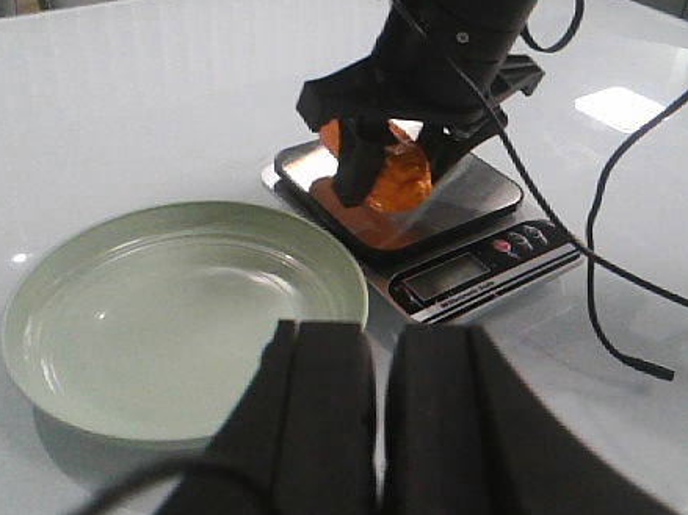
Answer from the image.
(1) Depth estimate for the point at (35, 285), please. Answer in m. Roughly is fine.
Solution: 0.46
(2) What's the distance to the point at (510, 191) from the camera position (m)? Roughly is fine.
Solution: 0.53
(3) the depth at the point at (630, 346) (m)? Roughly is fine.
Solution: 0.47
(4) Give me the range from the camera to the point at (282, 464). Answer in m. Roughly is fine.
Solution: 0.08
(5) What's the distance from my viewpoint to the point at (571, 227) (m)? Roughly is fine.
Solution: 0.56
